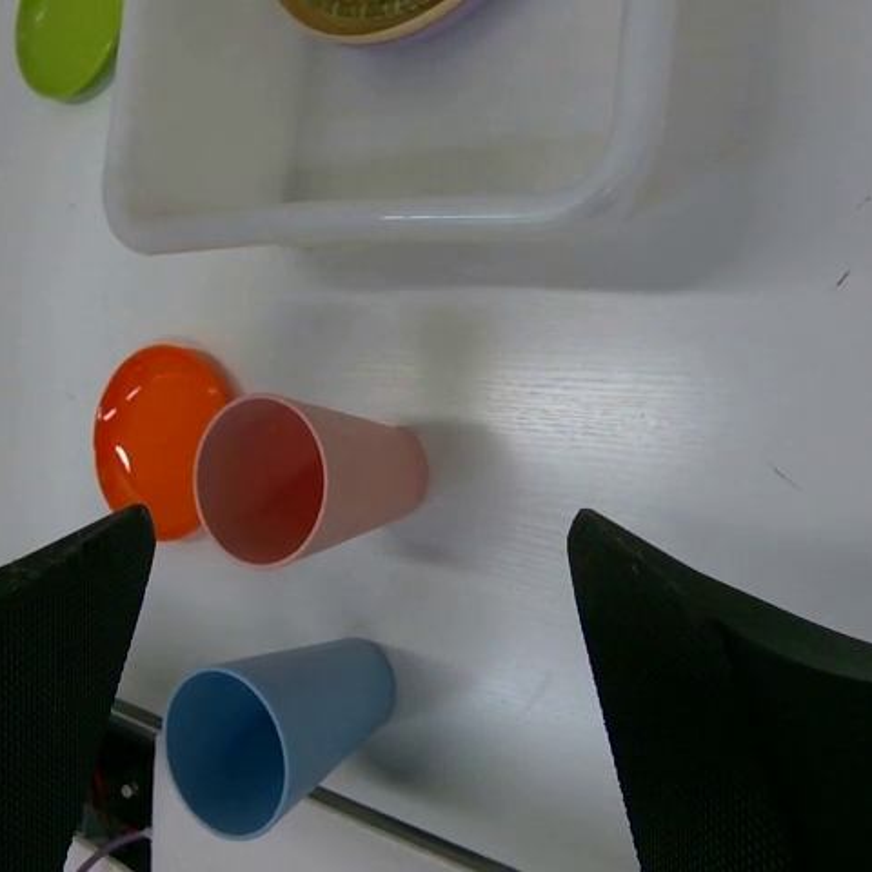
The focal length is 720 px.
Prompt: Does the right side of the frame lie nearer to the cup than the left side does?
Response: No.

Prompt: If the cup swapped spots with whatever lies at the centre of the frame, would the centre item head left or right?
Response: Left.

